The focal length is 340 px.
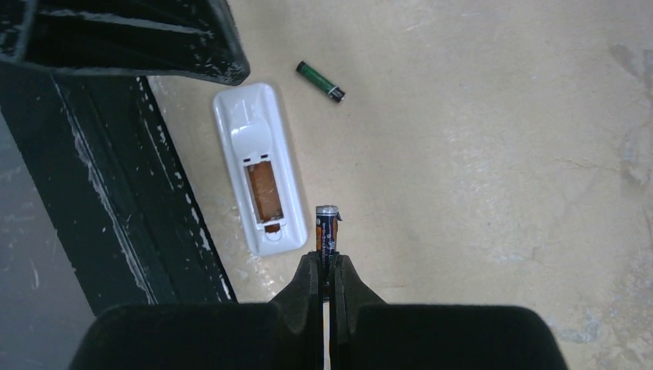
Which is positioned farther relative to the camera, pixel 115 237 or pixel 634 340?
pixel 634 340

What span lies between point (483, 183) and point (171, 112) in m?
0.263

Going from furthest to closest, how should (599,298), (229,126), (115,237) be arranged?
(599,298) > (115,237) > (229,126)

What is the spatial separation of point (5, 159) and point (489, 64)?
0.394 meters

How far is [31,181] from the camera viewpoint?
0.264 m

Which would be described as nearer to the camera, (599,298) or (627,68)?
(627,68)

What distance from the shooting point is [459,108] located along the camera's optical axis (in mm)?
272

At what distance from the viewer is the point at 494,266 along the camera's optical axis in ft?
0.945

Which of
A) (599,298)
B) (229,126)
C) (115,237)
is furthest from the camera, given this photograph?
(599,298)

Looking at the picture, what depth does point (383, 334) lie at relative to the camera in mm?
32

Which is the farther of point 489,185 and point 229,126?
point 489,185

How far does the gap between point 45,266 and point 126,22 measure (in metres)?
0.266

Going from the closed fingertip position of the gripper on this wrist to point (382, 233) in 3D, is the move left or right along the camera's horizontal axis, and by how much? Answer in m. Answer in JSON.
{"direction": "right", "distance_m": 0.044}

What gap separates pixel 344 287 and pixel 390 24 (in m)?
0.238

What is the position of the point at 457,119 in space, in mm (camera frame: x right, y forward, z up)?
(103, 273, 58)

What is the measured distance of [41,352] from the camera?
0.280 meters

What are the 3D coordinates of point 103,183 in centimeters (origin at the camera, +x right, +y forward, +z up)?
(-18.6, 26.9, 0.5)

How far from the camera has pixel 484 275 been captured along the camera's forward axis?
28.9 cm

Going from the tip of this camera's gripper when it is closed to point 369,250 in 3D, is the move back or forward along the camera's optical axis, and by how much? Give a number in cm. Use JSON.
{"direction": "forward", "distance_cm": 13.6}

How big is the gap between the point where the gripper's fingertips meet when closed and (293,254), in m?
0.141

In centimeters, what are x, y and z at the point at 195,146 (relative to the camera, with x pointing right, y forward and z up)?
(-11.1, 27.2, 3.5)

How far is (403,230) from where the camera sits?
0.927ft

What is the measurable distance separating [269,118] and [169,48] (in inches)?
5.20

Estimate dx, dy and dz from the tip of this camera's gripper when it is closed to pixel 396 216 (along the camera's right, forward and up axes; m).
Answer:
(0.056, 0.133, 0.003)

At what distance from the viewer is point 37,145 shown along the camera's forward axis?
26.1 cm

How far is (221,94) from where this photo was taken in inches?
9.87

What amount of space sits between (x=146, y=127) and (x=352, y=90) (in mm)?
168
